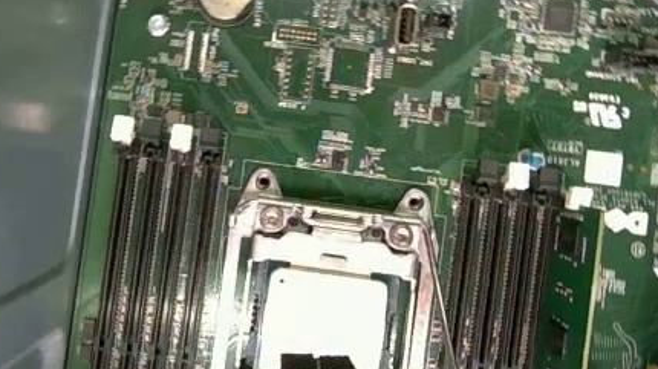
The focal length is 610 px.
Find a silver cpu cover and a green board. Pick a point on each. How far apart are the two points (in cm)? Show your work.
Silver cpu cover: pixel (323, 279), depth: about 21.2 cm
Green board: pixel (517, 68), depth: about 22.1 cm
Offset across the image: about 10.4 cm
Depth offset = 22.1 - 21.2 = 0.9 cm
Distance = sqrt(offset across the image^2 + depth offset^2) = sqrt(10.4^2 + 0.9^2) = 10.4 cm
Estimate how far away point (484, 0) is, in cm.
22.3
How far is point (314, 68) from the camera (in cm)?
22.3
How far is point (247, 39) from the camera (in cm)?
22.4
